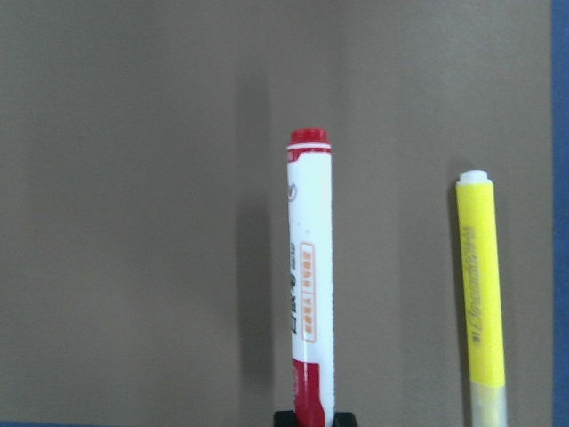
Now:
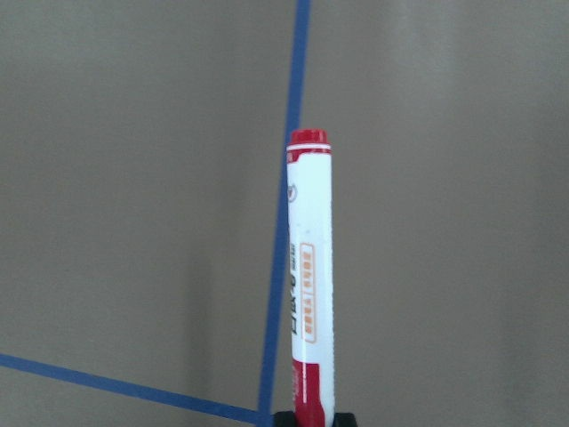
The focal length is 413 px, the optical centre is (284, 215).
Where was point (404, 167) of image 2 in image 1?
out of view
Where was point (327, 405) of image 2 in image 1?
moved
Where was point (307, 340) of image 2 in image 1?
moved
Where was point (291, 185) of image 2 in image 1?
moved
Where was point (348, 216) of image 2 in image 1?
out of view
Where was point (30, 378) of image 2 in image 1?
out of view
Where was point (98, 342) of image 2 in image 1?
out of view
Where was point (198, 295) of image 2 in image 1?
out of view
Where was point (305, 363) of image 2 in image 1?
moved
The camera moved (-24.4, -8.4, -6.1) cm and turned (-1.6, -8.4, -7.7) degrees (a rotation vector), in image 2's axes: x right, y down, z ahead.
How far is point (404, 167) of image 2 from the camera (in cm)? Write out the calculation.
In image 1: out of view, so can't triangulate
Depth ~ 27.7 cm
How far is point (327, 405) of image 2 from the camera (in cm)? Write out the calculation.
In image 1: it moved, so can't triangulate
Depth ~ 13.3 cm
